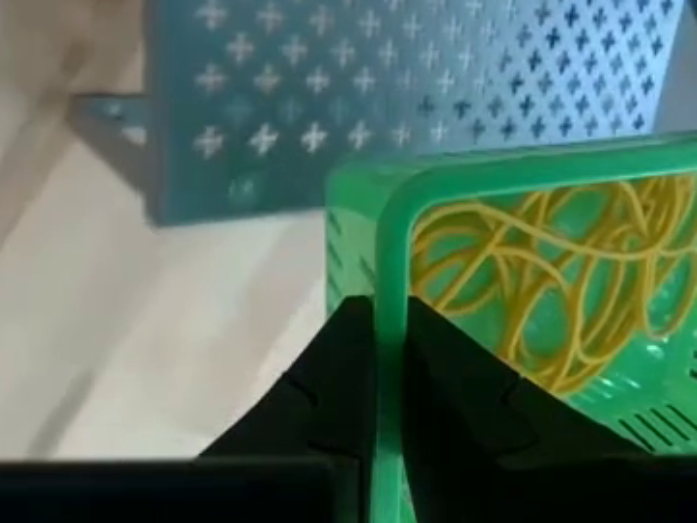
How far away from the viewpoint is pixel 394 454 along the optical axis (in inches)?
3.86

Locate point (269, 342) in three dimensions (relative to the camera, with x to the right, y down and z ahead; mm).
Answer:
(-49, 49, 390)

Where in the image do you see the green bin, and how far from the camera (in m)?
(647, 327), 0.200 m

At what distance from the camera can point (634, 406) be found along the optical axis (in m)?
0.207

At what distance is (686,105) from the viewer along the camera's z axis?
2268 millimetres

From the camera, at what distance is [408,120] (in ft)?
0.657

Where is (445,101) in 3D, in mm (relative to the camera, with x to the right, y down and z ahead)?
(32, -53, 205)

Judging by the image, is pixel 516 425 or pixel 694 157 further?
pixel 694 157

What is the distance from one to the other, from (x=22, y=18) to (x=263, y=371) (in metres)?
0.237

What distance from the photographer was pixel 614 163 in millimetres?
108

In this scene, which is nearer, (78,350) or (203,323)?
(78,350)

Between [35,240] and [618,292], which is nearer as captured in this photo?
[618,292]

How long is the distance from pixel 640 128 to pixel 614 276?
0.377 ft

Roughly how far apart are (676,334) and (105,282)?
0.255m

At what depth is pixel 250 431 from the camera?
2.52 inches

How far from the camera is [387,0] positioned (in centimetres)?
18.0

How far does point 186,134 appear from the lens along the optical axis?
0.531 feet

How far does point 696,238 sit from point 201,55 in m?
0.158
